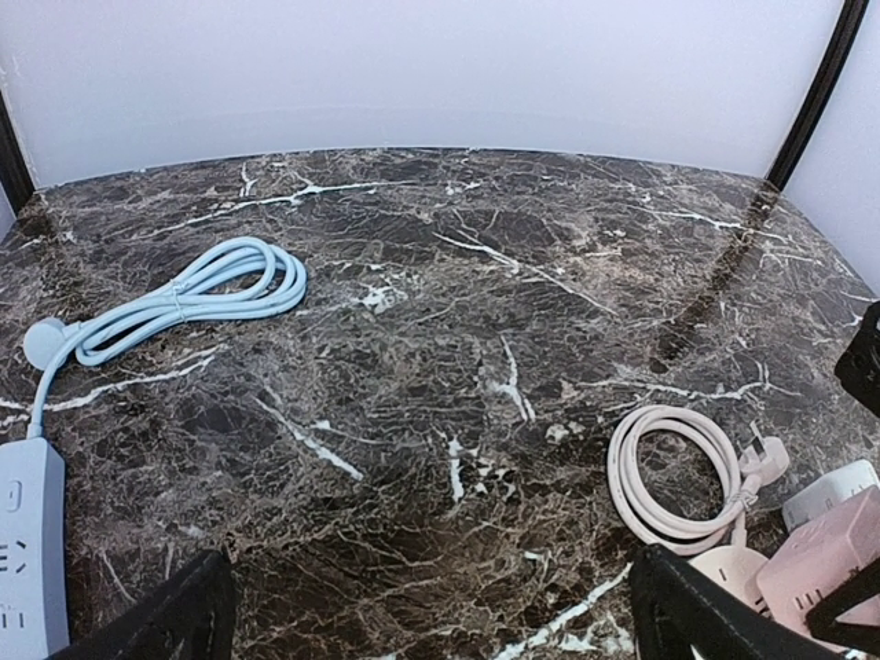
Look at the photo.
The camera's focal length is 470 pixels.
1. Measuring the white plug at column 811, row 501's sideways offset from the gripper along the camera's left-to-right axis, is it negative or positive?
positive
2. If air were blown at the white plug at column 811, row 501 from the photo's middle outward, which way would the white plug at column 811, row 501 be pushed, left or right?
right
